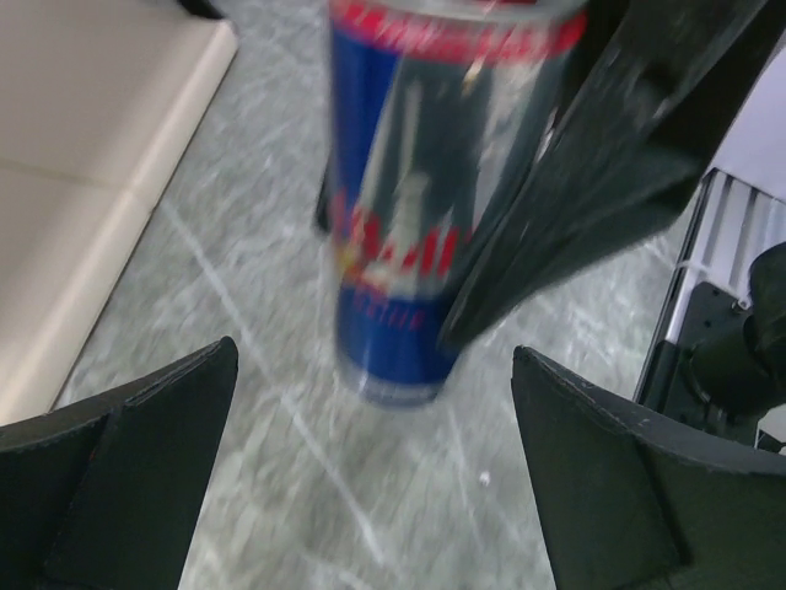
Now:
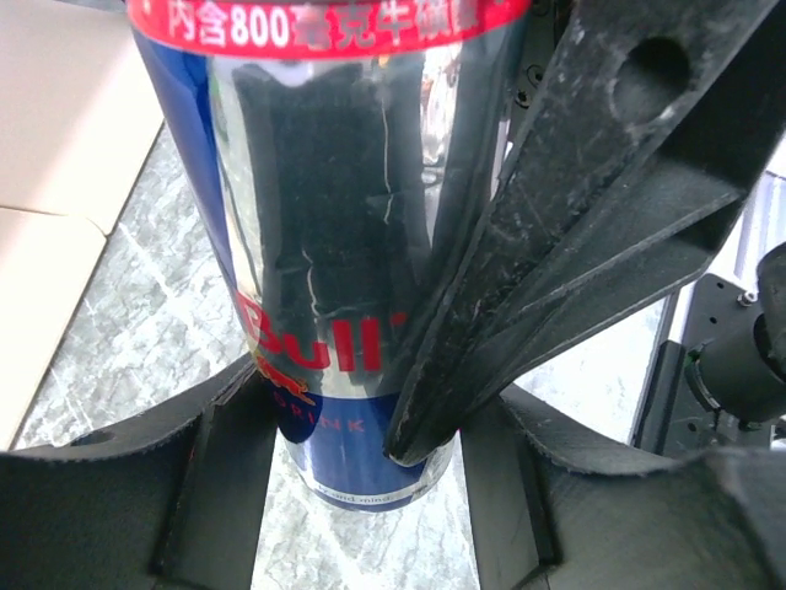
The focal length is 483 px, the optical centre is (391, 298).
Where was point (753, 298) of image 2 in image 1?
[745, 305]
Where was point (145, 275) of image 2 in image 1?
[184, 249]
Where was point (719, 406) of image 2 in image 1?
[709, 400]
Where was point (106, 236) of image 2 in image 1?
[150, 210]
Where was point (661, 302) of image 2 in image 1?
[660, 305]
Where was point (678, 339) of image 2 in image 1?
[674, 340]
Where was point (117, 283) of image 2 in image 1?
[158, 254]
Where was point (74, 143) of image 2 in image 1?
[126, 124]
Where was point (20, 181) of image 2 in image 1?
[77, 155]
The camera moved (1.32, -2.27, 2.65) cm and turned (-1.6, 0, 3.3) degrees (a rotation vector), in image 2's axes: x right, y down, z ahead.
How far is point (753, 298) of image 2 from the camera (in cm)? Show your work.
In image 1: (745, 305)
Lens distortion: small
With the camera's turn undone = (745, 305) rotated by (1.6, 0, -3.3) degrees = (745, 271)
Disparity in y = 271 - 298 = -27 px
Pixels from centre = 271 - 298 = -27 px
Depth = (focal length * move down - pixels from centre * move ahead) / disparity = (483 * (-2.27) - (-27) * 2.65) / (-27) = (-1096.41 - (-71.55)) / (-27) = -1024.86 / (-27) = 38.0 cm
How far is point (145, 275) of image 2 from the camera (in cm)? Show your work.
In image 1: (184, 249)
Lens distortion: small
With the camera's turn undone = (184, 249) rotated by (1.6, 0, -3.3) degrees = (181, 247)
Disparity in x = 181 - 145 = 36 px
Pixels from centre = 181 - 391 = -210 px
Depth = (focal length * move right - pixels from centre * move ahead) / disparity = (483 * 1.32 - (-210) * 2.65) / 36 = (637.56 - (-556.5)) / 36 = 1194.06 / 36 = 33.2 cm
